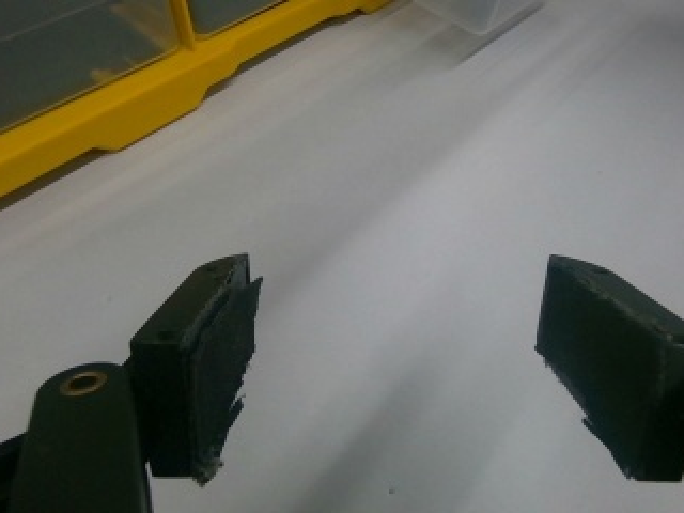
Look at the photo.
**What's the distance to pixel 490,167 from the camera position in cm? Reply in plain English.**
Pixel 490,167 lies at roughly 23.4 centimeters from the camera.

**Tell me how far into the scene pixel 340,148 sits, measured from the camera. Measure in cm. Reply in plain English.**
Measured from the camera, pixel 340,148 is 23.9 centimeters away.

**Ranking pixel 646,163 and pixel 678,462 by distance from the camera, which comes out farther? Reply in plain English.**
In this photo, of pixel 646,163 and pixel 678,462, the more distant one is pixel 646,163.

**What's farther from the viewpoint: pixel 503,52 or pixel 653,434? Reply in plain English.**
Between pixel 503,52 and pixel 653,434, the one lying at greater depth is pixel 503,52.

**What's the depth to pixel 274,182 in cm? Reply in plain English.**
Looking through the camera, pixel 274,182 is about 22.3 centimeters away.

**What distance separates pixel 646,163 from pixel 490,167 in cm? Reply in plain English.**
Pixel 646,163 and pixel 490,167 are 8.7 centimeters apart.

